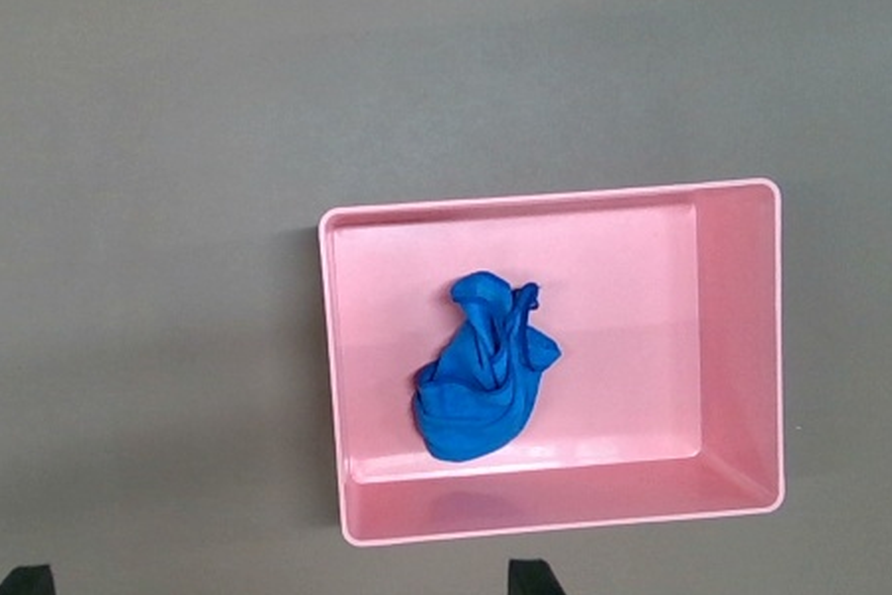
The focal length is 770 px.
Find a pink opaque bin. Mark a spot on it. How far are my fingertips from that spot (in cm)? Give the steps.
Where the fingertips would meet: pixel (282, 576), depth ≈ 16.4 cm
Pink opaque bin: pixel (655, 424), depth ≈ 64.2 cm
Ahead = object depth - fingertip depth = 64.2 - 16.4 = 47.8 cm
Right of the fingertips ≈ 28.3 cm
Down from the fingertips ≈ 4.7 cm
Distance = sqrt(ahead^2 + right^2 + down^2) = sqrt(47.8^2 + 28.3^2 + 4.7^2) = 55.7 cm
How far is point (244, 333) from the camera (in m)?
0.628
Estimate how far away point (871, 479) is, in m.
0.651
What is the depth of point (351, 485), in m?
0.616
